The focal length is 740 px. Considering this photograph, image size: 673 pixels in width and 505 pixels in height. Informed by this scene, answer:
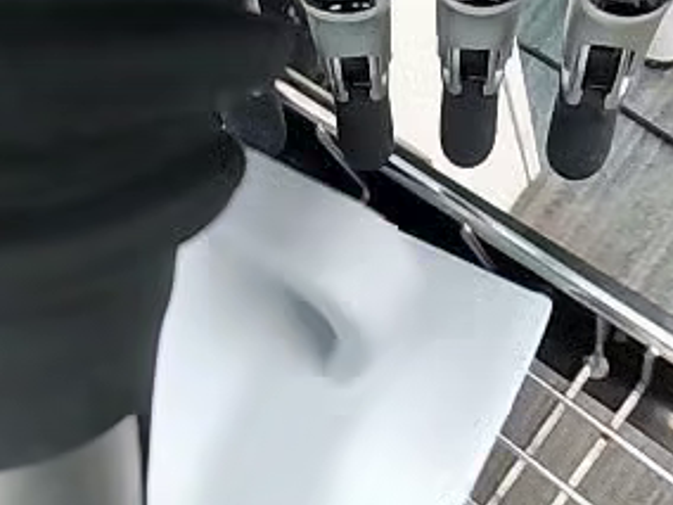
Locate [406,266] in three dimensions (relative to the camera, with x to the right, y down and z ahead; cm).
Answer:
(1.4, 0.3, 14.2)

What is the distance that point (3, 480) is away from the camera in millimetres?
66

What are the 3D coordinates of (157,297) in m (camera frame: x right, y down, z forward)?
(-0.015, 0.004, 0.065)

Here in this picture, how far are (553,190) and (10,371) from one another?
642 mm

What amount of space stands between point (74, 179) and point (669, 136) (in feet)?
2.187

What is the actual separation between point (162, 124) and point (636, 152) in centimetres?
65.1

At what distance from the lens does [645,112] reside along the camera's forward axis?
2.127 feet

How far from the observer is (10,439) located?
6.4 cm

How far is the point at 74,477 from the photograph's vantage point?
0.069m

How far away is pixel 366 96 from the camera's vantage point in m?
0.159

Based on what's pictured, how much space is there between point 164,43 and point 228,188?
0.050 feet

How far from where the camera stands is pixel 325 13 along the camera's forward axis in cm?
13.7

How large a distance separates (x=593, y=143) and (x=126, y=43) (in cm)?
13.9

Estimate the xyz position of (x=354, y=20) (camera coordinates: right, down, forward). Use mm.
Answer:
(4, -42, 137)

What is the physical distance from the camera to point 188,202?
6.2 centimetres

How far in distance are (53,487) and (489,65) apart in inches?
5.00

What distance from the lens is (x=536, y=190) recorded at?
0.662 m

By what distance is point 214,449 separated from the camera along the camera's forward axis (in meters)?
0.135
